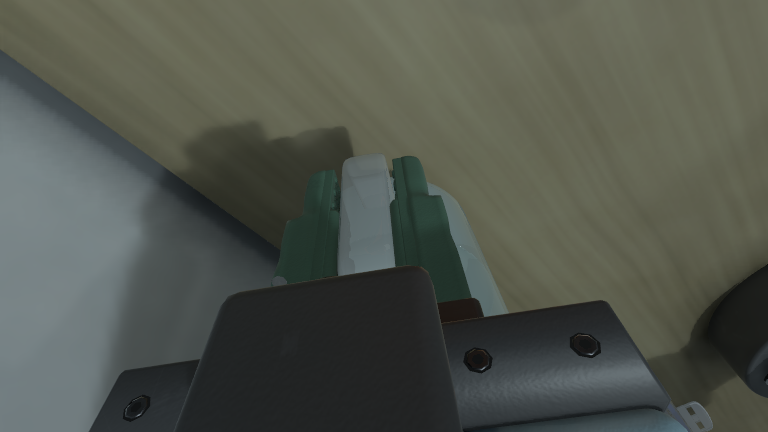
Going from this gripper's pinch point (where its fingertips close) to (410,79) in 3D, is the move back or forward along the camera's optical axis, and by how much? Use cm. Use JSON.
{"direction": "forward", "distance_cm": 5.6}

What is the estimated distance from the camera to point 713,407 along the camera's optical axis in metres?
0.444

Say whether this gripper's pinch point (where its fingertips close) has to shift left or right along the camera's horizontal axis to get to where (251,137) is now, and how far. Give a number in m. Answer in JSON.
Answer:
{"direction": "left", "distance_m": 0.072}

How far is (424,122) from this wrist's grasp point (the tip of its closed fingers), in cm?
8.9

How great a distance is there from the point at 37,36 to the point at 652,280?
429 mm

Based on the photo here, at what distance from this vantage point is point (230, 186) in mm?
248

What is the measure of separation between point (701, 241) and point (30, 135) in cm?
43.3

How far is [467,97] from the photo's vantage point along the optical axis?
0.725ft

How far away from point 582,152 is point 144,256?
0.263m

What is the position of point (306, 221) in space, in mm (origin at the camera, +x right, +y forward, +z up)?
(-24, 124, -2)

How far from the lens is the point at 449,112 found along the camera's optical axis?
0.740 feet

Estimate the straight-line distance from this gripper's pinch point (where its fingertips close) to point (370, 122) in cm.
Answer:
8.3

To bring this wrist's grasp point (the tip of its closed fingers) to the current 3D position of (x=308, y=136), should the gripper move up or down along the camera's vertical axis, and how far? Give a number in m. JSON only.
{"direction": "up", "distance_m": 0.037}

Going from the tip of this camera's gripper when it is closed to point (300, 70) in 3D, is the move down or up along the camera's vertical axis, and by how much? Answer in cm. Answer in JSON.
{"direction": "up", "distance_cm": 6.8}

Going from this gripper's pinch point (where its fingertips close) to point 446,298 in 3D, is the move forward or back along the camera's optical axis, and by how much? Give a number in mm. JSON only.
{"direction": "back", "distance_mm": 68}

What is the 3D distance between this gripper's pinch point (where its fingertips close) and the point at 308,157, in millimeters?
94

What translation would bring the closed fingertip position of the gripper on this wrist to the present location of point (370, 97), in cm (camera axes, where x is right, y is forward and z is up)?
(-0.2, 6.1, 5.7)

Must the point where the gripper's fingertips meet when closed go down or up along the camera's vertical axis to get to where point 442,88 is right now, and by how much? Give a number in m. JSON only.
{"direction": "up", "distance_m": 0.061}

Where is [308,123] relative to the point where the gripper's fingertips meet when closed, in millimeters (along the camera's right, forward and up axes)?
(-38, 68, 44)

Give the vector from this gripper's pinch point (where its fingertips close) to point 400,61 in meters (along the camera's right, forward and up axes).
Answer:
(0.014, 0.050, 0.073)
